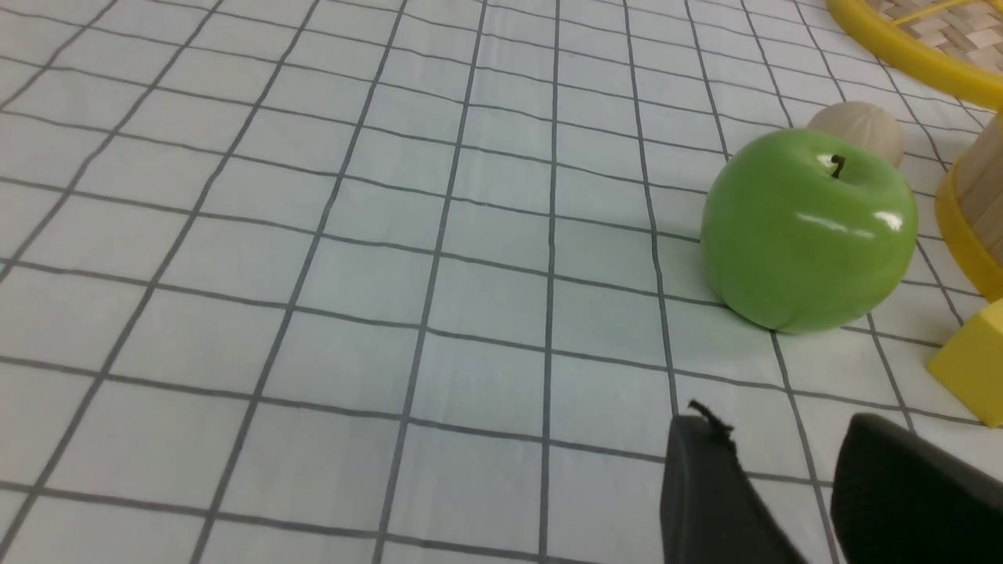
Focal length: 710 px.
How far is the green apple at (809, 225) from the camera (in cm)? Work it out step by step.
True span ≈ 7.6 cm
Edges: (764, 326), (847, 143)
Span in pixels = √((847 − 764)² + (326 − 143)²) = 201 px
Depth = focal length × true span / span in pixels = 710 × 7.6 / 201 = 26.8 cm
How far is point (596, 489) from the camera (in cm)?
22.9
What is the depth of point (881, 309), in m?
0.320
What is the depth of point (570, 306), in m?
0.283
